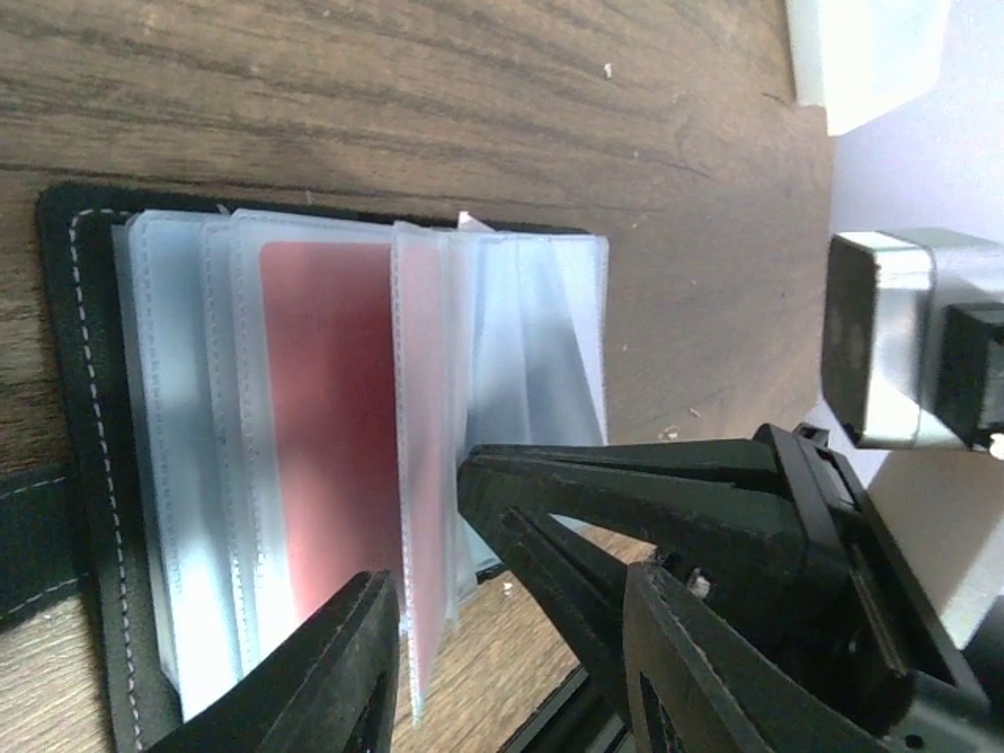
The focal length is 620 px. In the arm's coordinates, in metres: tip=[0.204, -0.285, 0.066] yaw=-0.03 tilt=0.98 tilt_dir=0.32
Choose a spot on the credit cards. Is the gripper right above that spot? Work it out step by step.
Credit cards: at (322, 422)
Going straight down, the gripper lands at: (348, 547)
Gap right in the image ≈ -0.005 m
Gap up in the image ≈ 0.025 m
Image right, in the arm's axes = (cos(yaw), sin(yaw)) = (cos(-0.03), sin(-0.03)) = (1.000, -0.030)
Image up, in the arm's axes = (-sin(yaw), cos(yaw)) = (0.030, 1.000)
Move = gap right × image right + gap up × image up = -0.005 × (1.000, -0.030) + 0.025 × (0.030, 1.000) = (-0.004, 0.025) m
Goal = tip + move = (0.204, -0.285) + (-0.004, 0.025) = (0.200, -0.260) m
Length of the move = √((-0.004)² + 0.025²) = 0.025 m
Lined up (within 0.02 m)? 0.025 ≥ 0.02, so no
